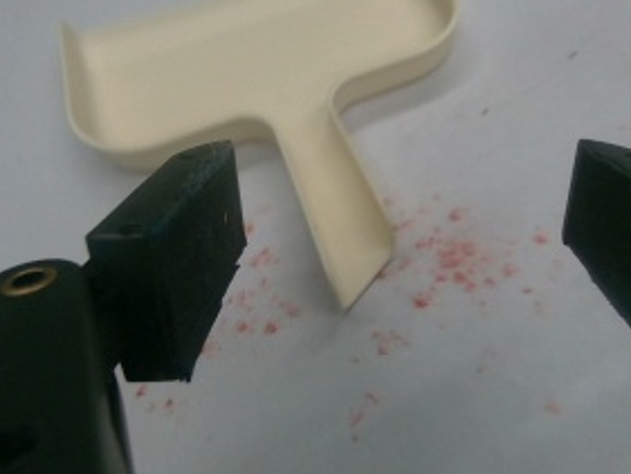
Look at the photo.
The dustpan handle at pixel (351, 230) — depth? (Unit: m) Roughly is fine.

Roughly 0.19 meters

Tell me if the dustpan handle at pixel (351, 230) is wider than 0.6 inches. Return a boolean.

True

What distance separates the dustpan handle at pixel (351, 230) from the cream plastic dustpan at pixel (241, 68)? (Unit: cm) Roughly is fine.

Roughly 11 centimeters

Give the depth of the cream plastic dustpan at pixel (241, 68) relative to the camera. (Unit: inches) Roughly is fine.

Roughly 9 inches

